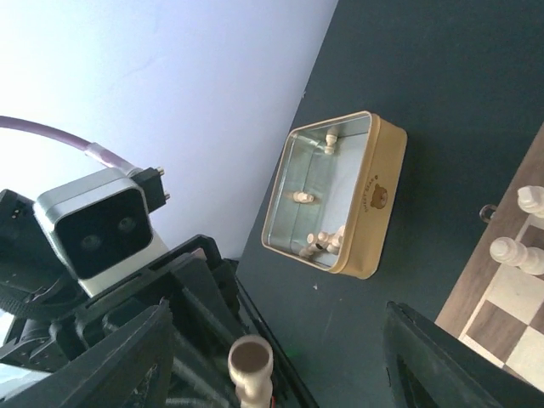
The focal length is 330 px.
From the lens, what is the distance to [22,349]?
247 mm

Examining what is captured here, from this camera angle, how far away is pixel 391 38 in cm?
44.2

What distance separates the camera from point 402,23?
1.409 feet

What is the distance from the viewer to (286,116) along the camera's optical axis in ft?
2.312

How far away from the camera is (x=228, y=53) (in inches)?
24.66

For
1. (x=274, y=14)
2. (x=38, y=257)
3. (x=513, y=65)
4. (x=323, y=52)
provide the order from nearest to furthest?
(x=38, y=257) → (x=513, y=65) → (x=323, y=52) → (x=274, y=14)

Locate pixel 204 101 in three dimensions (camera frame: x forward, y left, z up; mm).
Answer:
(636, 123, 198)

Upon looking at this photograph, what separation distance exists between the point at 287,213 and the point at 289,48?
1.189 ft

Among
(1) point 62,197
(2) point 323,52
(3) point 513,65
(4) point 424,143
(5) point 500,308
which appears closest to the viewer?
(1) point 62,197

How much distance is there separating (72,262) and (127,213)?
0.103 ft

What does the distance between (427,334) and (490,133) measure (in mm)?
290

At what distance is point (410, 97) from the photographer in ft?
1.261

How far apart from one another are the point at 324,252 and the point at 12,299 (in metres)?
0.332

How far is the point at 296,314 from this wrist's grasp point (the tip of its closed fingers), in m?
0.394

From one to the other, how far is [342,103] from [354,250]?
0.838 ft

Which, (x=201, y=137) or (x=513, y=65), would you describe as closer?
(x=513, y=65)

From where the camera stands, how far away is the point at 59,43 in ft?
1.726

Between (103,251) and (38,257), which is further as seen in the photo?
(38,257)

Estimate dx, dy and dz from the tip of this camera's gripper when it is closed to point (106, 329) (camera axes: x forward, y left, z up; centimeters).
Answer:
(6.0, 7.9, -2.5)

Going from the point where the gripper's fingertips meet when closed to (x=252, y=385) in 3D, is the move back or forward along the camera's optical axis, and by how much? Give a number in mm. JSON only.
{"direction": "forward", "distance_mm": 24}

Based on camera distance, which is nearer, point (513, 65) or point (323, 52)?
point (513, 65)

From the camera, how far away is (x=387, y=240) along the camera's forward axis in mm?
362

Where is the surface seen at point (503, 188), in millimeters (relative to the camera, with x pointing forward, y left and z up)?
(270, -193, 14)

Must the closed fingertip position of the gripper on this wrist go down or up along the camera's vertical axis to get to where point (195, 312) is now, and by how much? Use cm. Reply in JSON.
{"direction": "down", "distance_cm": 2.2}

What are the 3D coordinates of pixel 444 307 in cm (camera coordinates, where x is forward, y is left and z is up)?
(26.3, -14.1, -8.2)

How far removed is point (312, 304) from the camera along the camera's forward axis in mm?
442

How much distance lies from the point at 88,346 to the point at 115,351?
0.115 m
